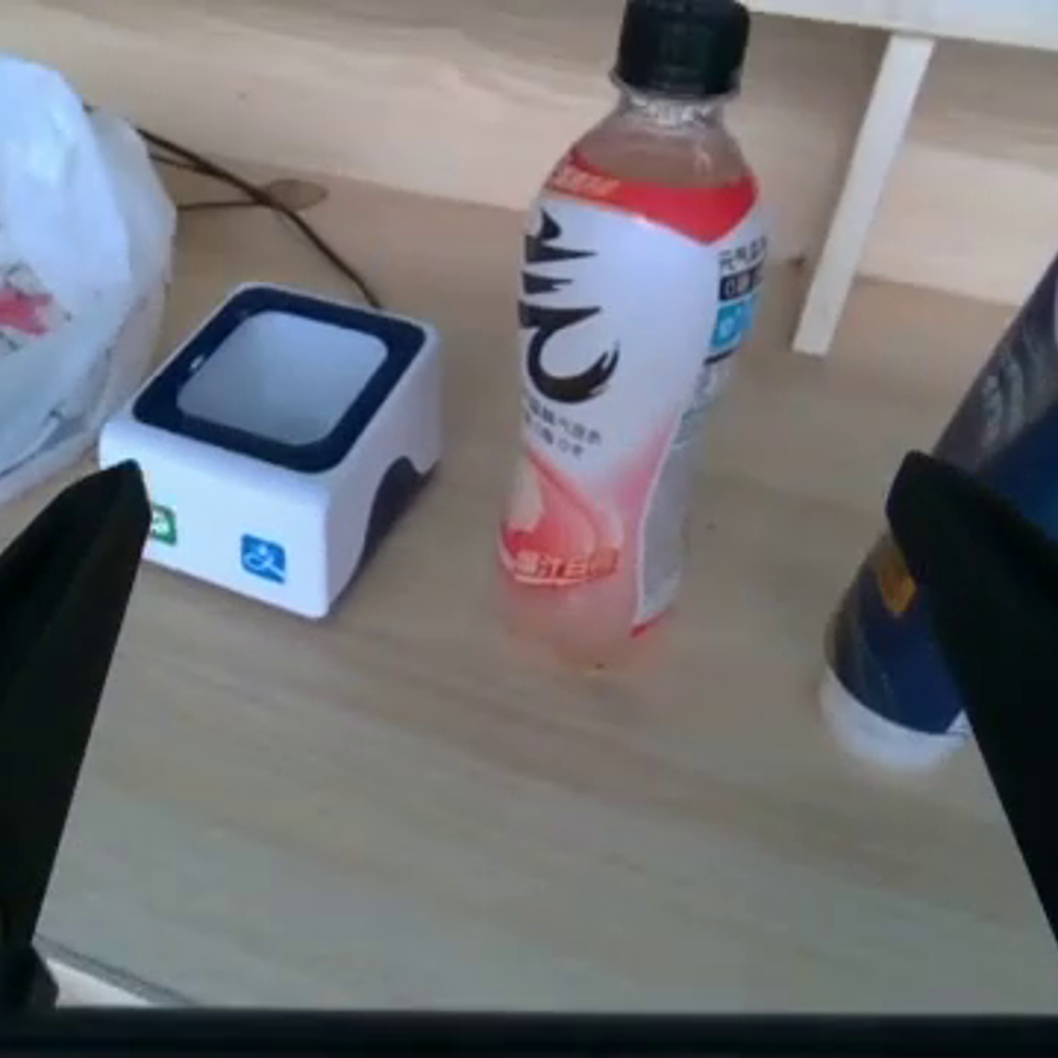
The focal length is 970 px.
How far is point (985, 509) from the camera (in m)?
0.108
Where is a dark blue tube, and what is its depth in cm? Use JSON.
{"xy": [1056, 412], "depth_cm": 23.0}
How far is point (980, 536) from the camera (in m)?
0.106
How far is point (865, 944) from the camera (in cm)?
28.2
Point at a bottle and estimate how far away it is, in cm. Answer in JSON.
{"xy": [645, 236], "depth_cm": 23.5}
